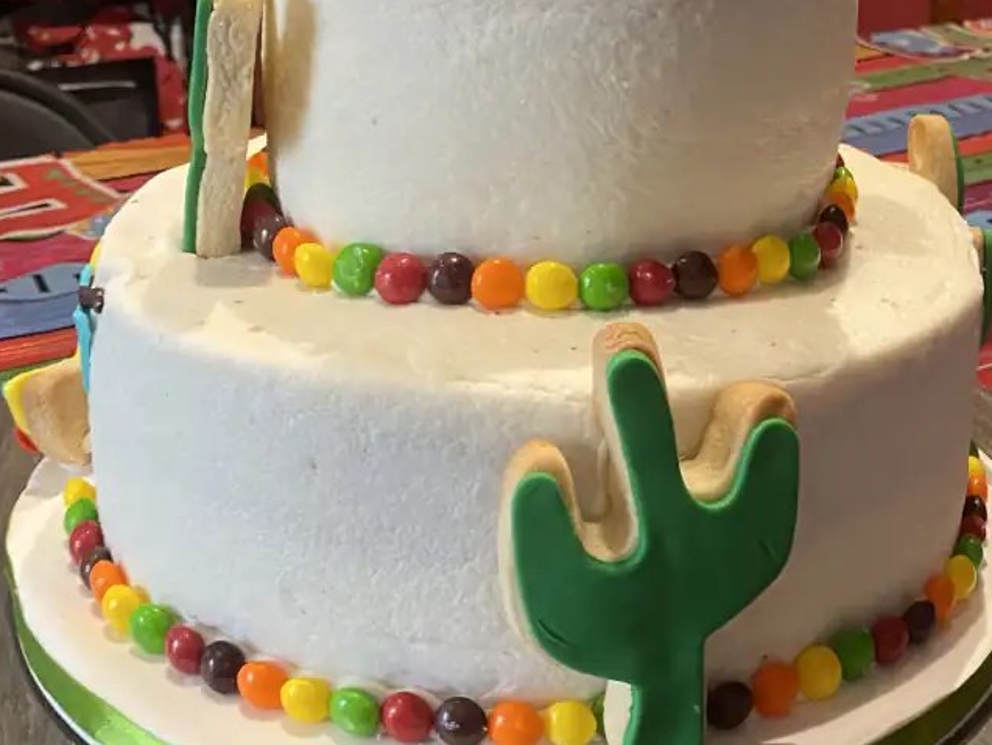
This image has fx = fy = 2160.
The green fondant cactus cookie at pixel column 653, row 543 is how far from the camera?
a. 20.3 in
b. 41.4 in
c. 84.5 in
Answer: a
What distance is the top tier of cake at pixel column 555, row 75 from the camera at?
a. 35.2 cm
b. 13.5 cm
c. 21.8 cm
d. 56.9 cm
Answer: d
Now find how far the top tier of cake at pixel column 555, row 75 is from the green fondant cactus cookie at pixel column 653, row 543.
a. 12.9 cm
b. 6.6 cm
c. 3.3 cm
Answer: a
